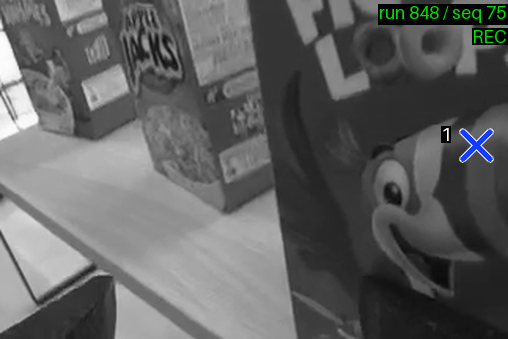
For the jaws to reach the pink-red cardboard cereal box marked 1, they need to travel three centimetres to the right, four centimetres up and two centimetres back.
